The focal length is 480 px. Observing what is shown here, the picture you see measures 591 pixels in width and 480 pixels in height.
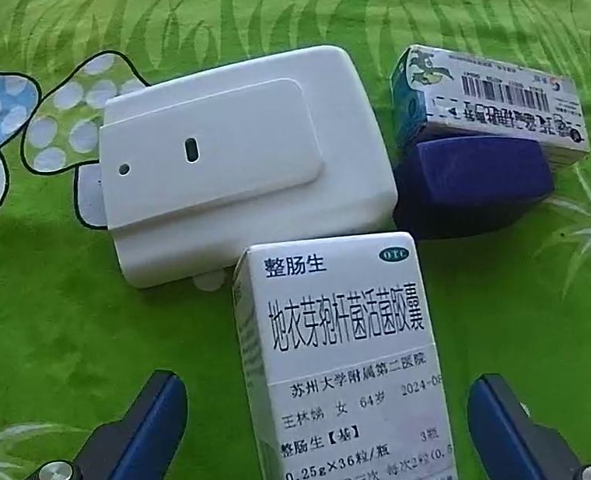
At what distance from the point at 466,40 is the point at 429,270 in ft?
0.368

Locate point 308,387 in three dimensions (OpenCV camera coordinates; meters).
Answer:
(0.002, 0.031, 0.098)

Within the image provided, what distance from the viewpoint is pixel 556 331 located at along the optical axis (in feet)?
0.508

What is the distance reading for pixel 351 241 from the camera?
109 mm

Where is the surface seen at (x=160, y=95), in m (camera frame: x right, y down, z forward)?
(-0.042, -0.045, 0.140)

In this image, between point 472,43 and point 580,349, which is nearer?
point 580,349

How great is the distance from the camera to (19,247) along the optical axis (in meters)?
0.134

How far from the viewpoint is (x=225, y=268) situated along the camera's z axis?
0.143 m

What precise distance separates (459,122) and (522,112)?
2.9cm

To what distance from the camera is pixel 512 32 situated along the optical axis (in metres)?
0.200

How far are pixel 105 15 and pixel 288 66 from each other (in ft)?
0.288

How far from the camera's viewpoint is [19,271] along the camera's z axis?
0.133 m

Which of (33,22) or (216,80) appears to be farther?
(33,22)

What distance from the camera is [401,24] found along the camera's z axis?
7.44 inches

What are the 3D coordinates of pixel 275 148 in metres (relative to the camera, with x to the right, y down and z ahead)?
(-0.006, -0.025, 0.133)

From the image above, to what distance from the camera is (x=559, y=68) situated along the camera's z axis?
19.8 centimetres

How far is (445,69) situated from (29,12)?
0.169 meters

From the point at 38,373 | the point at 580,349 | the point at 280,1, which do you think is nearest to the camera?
the point at 38,373

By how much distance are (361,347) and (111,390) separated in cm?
7.6

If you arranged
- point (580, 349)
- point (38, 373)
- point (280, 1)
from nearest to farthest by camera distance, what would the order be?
point (38, 373) < point (580, 349) < point (280, 1)

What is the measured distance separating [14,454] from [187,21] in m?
0.165

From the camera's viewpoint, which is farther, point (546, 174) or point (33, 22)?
point (33, 22)

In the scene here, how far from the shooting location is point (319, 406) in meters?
0.097
